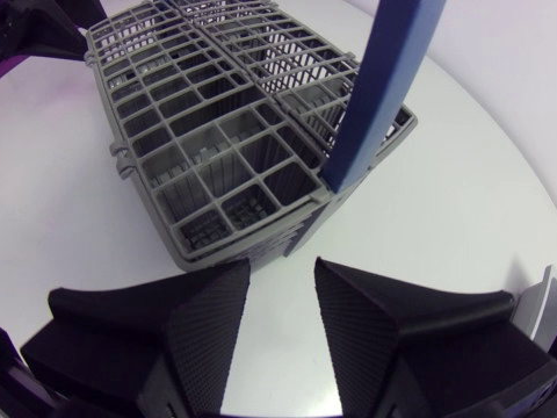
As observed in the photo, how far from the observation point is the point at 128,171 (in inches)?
3.68

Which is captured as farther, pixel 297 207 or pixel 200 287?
pixel 297 207

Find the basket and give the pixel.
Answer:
[226, 151]

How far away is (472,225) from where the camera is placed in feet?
0.844

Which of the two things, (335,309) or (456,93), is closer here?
(335,309)

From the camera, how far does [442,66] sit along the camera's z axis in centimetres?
42.0

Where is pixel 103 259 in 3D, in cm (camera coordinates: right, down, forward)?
(-14.9, 4.5, 18.7)

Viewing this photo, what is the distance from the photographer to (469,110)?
1.187 feet

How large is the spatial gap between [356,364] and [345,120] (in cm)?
7.8

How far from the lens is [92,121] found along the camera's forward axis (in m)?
0.239

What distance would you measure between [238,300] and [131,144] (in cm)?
7.7

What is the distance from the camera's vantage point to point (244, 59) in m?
0.138

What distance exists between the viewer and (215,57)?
0.438ft

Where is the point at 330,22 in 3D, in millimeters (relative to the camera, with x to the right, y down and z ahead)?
(95, -348, 399)

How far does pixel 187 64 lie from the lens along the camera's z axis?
12.8 cm

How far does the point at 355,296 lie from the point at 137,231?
7.71 inches

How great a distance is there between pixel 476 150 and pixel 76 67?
2.086ft

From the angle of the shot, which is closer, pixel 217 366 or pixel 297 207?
pixel 217 366
